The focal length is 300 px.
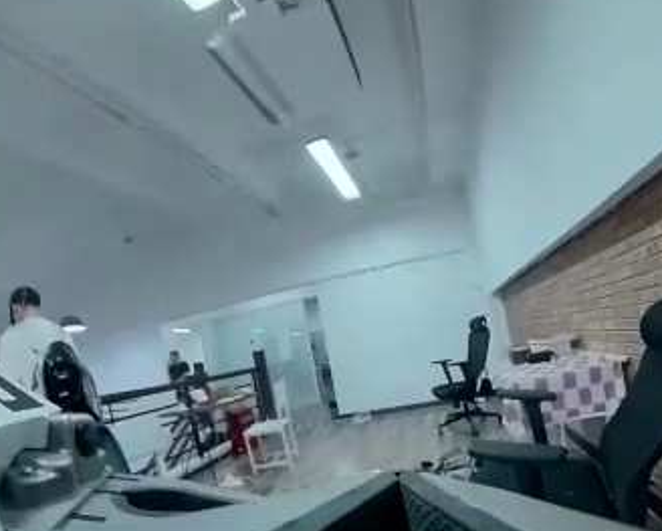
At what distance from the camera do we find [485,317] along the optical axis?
9.561 ft

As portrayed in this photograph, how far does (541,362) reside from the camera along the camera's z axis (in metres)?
1.373

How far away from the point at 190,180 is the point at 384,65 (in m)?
2.701

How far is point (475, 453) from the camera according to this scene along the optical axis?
579 mm

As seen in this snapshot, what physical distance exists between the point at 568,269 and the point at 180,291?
5737 mm

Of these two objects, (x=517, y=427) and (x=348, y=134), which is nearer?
(x=517, y=427)

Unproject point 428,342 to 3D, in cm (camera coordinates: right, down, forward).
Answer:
(131.1, 102.6, 386.7)

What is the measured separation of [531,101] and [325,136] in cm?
181.0

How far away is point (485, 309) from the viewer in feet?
12.058

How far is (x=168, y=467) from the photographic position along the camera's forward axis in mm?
2746

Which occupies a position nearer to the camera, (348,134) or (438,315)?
(348,134)

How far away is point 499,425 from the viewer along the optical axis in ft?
7.555

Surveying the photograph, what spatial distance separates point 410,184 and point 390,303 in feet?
5.775

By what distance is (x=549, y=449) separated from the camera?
1.640ft

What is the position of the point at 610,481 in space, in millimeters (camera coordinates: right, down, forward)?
(819, 630, 516)

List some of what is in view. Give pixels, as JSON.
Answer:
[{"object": "person", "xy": [23, 342]}]

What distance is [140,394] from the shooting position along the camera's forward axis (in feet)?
9.141

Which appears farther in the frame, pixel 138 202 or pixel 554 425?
pixel 138 202
